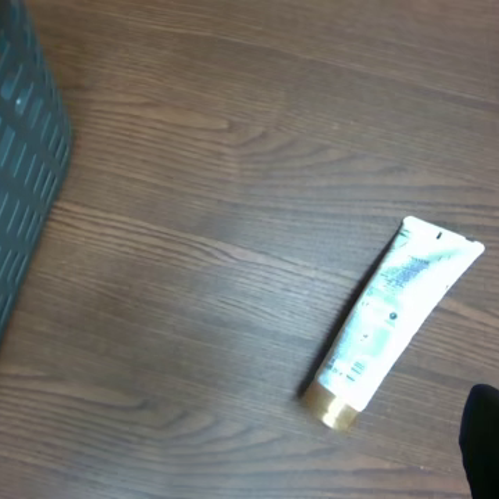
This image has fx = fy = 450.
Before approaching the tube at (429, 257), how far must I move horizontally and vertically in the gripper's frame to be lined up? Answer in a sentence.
It's 190 mm to the right and 113 mm down.

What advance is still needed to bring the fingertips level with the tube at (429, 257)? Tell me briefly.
Roughly 294 mm.

